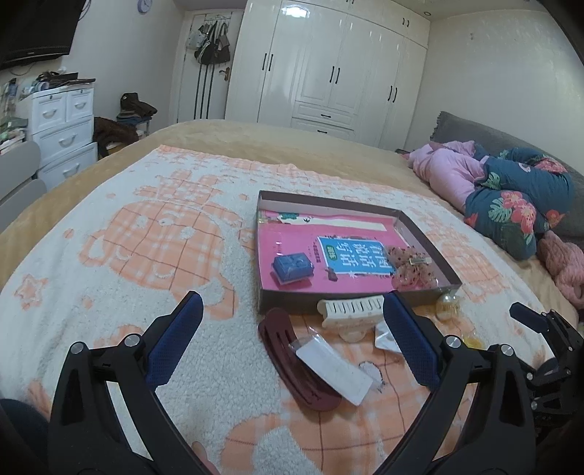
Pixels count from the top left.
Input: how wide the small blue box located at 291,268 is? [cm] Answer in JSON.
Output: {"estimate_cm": 4.5}
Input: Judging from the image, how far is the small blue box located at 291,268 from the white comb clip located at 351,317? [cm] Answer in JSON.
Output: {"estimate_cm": 9.0}
